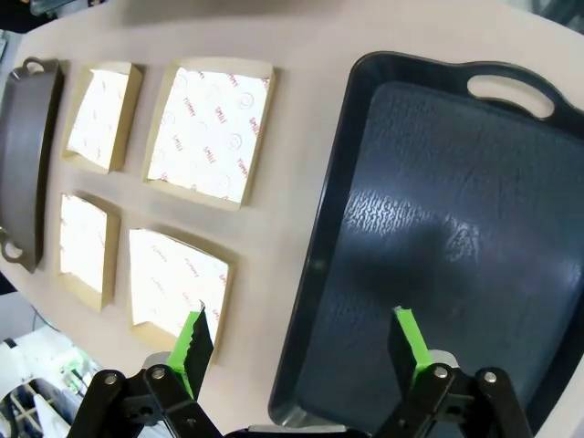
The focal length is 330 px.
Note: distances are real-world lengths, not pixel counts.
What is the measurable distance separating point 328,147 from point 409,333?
8.53 inches

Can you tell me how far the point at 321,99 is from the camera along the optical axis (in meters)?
0.298

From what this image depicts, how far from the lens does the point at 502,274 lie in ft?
0.829

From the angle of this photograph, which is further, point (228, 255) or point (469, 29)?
point (228, 255)

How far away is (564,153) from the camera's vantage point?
22.2cm

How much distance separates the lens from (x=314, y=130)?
0.304 m

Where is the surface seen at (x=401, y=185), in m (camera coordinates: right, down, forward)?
(0.095, -0.036, 0.278)

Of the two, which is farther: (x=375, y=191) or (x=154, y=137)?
(x=154, y=137)

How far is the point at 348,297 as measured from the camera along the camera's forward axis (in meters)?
0.303

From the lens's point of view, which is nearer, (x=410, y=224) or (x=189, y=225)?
(x=410, y=224)

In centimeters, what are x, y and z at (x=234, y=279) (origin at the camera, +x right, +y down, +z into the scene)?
(-6.2, 5.7, 34.9)

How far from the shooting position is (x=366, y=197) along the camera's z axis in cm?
28.9

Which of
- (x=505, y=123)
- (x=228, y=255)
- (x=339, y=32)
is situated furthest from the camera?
(x=228, y=255)

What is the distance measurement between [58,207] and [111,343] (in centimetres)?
24.1

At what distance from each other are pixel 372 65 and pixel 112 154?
317 mm

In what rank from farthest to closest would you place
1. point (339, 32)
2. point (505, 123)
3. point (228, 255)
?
point (228, 255) > point (339, 32) > point (505, 123)

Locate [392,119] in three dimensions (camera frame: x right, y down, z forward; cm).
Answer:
(8.9, -9.4, 27.5)

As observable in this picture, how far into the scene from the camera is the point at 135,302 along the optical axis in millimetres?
376

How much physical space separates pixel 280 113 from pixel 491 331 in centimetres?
29.3

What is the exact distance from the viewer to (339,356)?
311 mm

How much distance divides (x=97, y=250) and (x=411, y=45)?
18.47 inches

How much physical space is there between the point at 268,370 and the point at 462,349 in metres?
0.208

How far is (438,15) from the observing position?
0.821 ft
